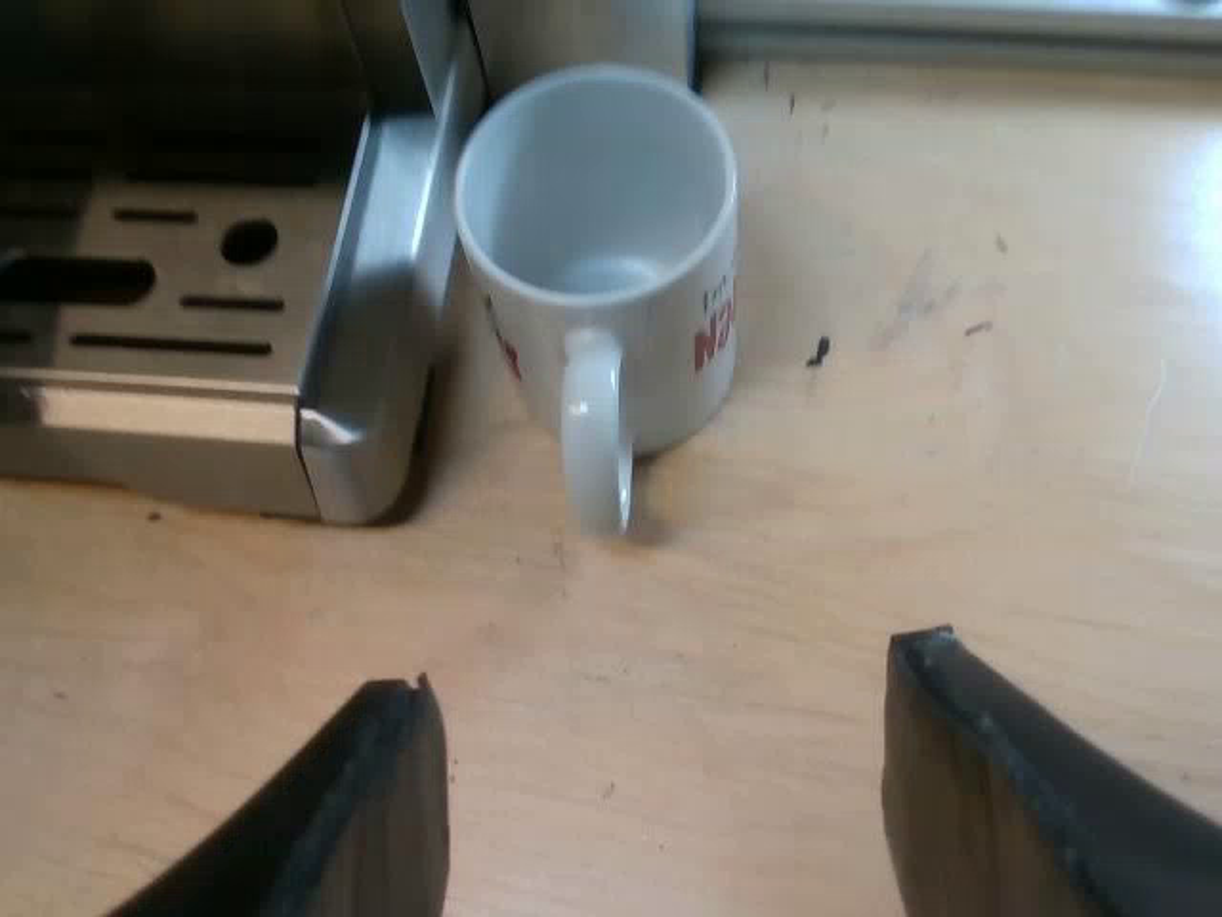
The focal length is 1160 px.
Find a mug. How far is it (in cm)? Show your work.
Pixel: (602, 191)
Edges: (596, 65), (596, 532)
Size in pixels = 532 − 65 = 467 px
True size ≈ 13.8 cm
Distance from the camera = focal length × true size ÷ size in pixels = 1160 × 13.8 ÷ 467 = 34.3 cm
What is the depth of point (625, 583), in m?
0.384
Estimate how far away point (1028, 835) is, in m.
0.087
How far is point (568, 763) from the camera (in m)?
0.362
